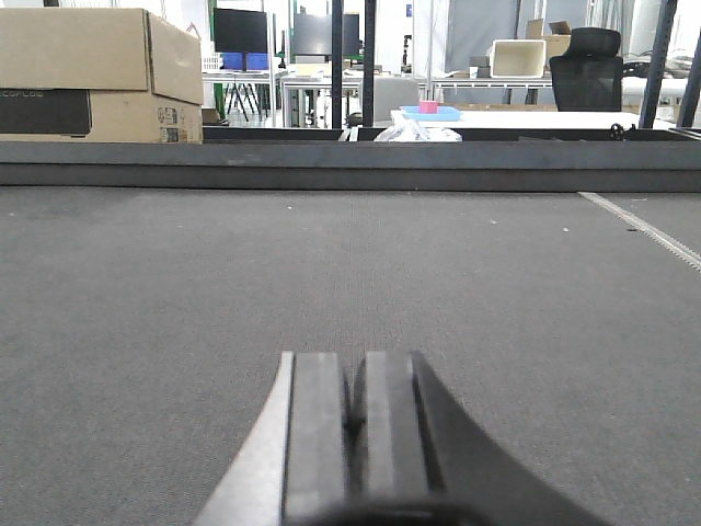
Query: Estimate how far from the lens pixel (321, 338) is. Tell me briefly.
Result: Looks like 0.469 m.
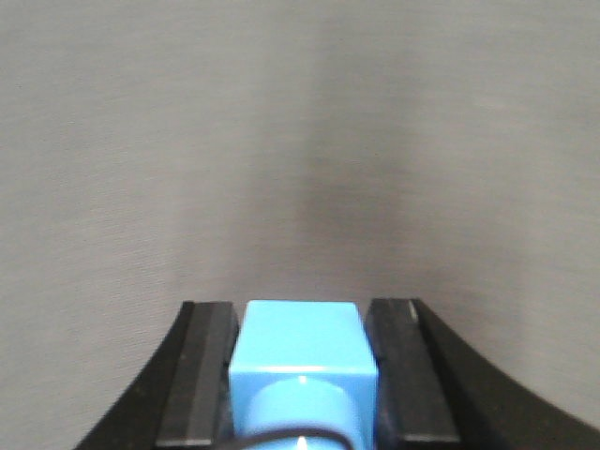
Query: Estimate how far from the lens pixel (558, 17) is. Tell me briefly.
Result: Looks like 0.261 m.
